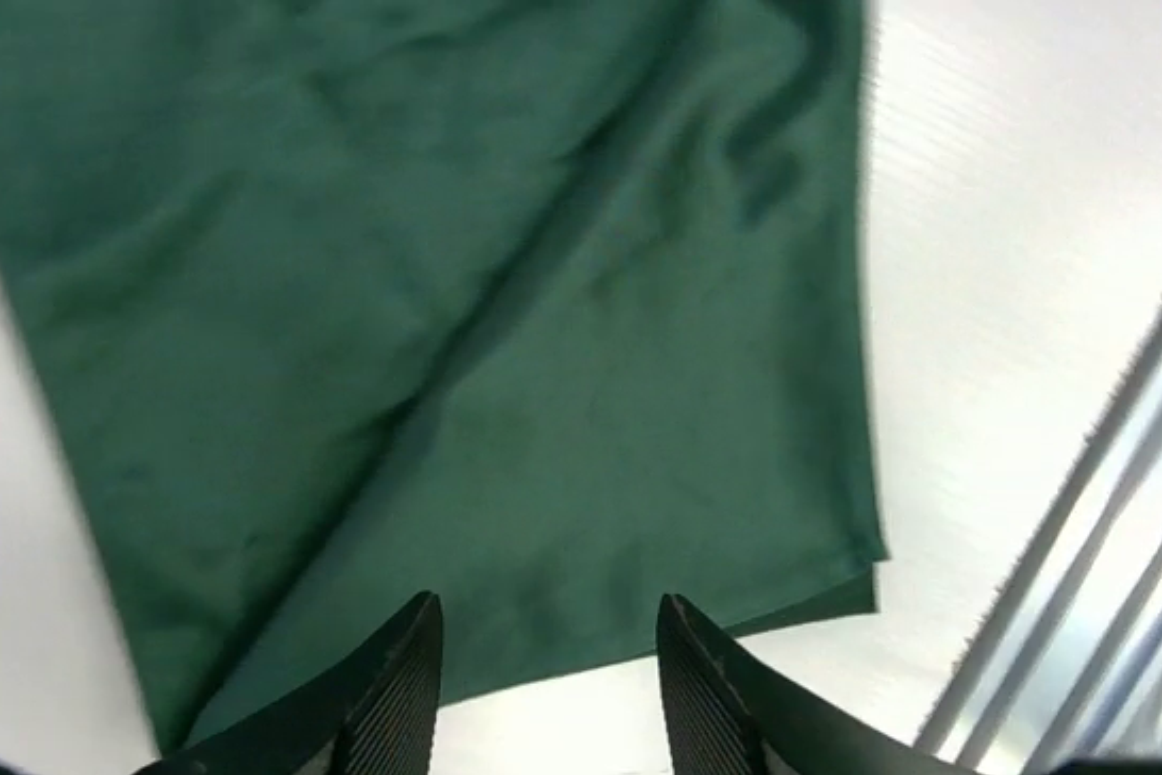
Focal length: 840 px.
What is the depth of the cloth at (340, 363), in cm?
25.2
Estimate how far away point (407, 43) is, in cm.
22.8
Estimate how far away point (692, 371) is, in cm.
26.3
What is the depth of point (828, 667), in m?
0.300
